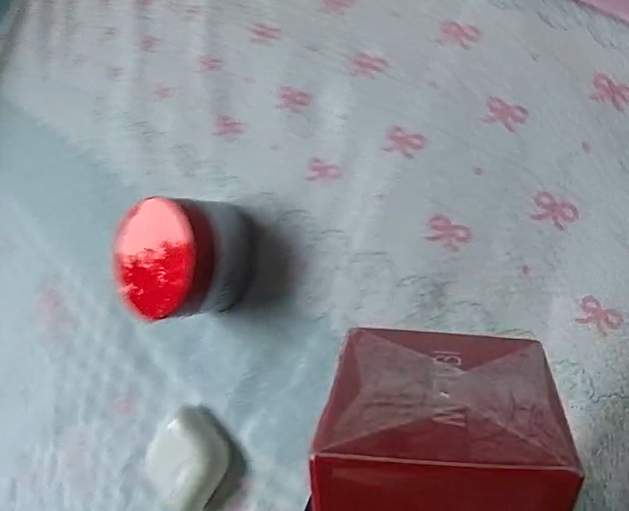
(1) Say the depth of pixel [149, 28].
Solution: 0.290 metres
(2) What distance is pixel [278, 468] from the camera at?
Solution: 0.227 metres
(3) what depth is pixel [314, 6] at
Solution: 0.222 metres
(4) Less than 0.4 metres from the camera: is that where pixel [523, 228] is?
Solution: Yes
